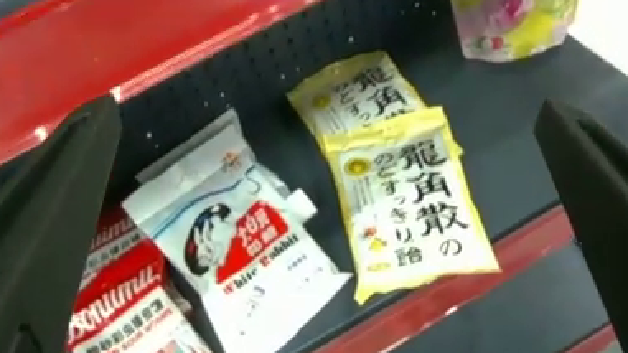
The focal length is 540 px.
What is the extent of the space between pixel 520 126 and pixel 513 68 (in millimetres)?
86

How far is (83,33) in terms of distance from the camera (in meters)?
0.174

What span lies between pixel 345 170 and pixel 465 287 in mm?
164

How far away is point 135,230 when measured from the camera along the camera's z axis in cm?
58.2

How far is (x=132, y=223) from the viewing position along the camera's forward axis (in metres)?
0.592

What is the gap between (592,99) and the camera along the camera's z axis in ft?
1.945

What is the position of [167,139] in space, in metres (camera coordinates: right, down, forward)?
(-0.175, -0.044, 0.634)

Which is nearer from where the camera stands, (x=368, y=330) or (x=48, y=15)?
(x=48, y=15)

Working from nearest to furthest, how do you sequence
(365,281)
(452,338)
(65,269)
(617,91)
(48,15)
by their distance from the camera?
(65,269)
(48,15)
(365,281)
(617,91)
(452,338)

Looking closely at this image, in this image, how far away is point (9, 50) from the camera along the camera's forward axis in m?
0.169

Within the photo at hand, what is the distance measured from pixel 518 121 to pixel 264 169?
0.282m

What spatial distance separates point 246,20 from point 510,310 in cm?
81.6

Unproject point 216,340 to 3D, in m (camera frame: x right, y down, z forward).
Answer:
(-0.094, 0.157, 0.525)

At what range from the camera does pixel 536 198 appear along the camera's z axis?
21.31 inches

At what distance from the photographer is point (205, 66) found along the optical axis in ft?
1.937

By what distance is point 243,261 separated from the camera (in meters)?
0.524

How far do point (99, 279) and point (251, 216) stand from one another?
0.542 feet

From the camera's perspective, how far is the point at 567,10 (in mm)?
614

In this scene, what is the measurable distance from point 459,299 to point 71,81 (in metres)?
0.450

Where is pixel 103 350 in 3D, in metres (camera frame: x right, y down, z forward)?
(-0.197, 0.162, 0.504)

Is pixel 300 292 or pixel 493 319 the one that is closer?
pixel 300 292

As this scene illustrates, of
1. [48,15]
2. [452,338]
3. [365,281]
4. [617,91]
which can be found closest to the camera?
[48,15]

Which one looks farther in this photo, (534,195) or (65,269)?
(534,195)
